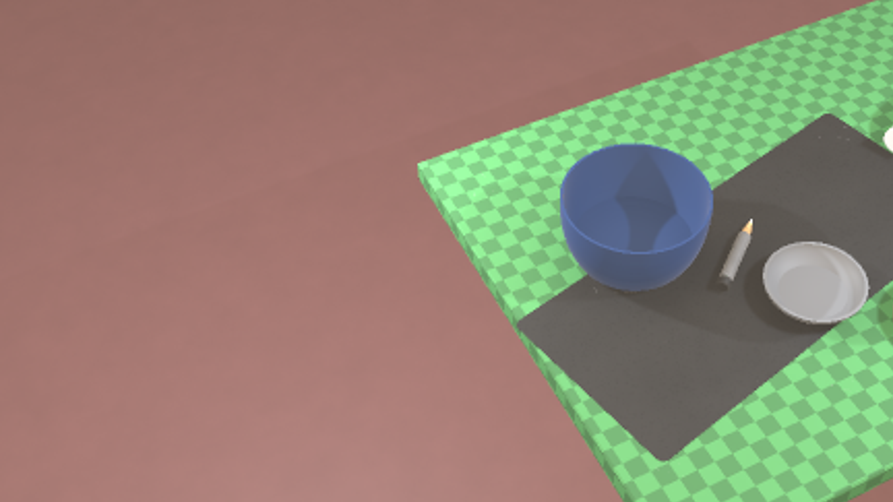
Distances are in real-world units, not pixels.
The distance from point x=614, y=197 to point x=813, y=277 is 22.7 centimetres.
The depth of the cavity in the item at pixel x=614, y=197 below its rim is 6.6 centimetres.
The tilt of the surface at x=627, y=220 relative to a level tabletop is 0 degrees.
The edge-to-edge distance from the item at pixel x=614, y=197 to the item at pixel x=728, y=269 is 3.0 centimetres.
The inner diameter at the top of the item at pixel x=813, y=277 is 9.8 centimetres.
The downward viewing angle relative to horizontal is 49 degrees.
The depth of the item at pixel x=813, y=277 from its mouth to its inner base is 1.7 centimetres.
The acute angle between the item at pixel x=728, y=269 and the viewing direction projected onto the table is 32 degrees.
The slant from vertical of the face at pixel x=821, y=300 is 90 degrees.
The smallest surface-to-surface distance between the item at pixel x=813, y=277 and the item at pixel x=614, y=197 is 6.6 centimetres.
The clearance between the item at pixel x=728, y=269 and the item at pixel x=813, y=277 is 2.8 centimetres.
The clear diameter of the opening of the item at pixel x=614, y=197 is 14.8 centimetres.
